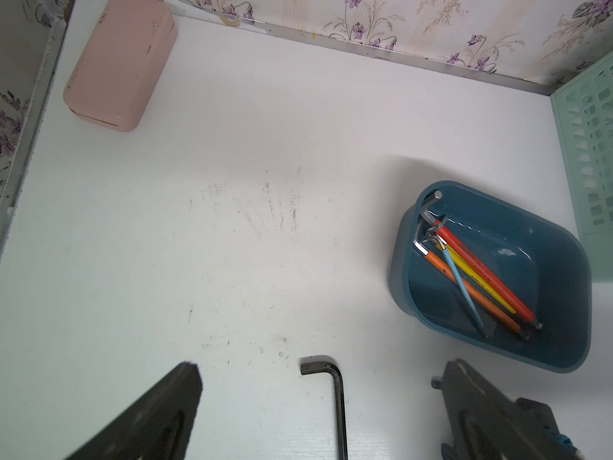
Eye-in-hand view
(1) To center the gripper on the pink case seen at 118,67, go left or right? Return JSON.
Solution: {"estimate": "left"}
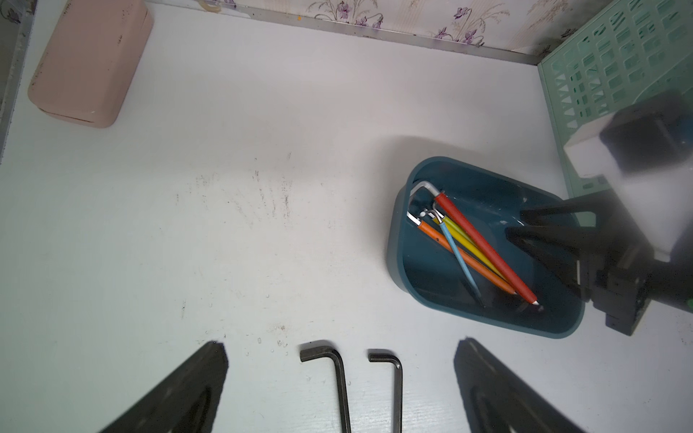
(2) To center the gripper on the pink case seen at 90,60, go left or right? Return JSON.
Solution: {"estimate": "left"}
